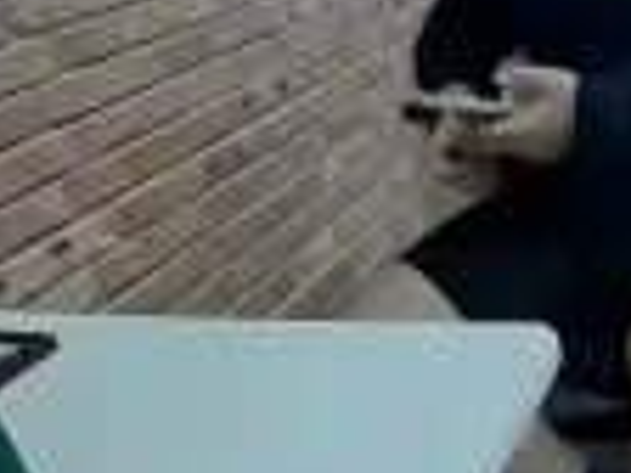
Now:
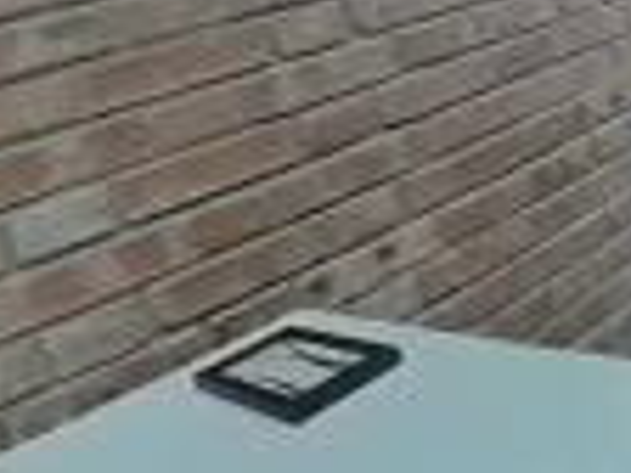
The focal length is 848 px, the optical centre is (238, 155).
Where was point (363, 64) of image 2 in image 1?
[23, 65]
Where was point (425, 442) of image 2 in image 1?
[70, 419]
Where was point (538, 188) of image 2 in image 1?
[210, 176]
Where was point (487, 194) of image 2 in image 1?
[158, 185]
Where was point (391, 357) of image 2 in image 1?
[48, 345]
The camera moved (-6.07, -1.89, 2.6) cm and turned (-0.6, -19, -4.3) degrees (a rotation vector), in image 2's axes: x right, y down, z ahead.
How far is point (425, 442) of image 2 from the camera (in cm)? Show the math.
Same point in image 1: (70, 419)
Lens distortion: too large to triangulate
Depth: about 52.4 cm
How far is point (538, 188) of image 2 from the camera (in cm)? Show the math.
Same point in image 1: (210, 176)
Lens distortion: too large to triangulate
Depth: about 119.7 cm
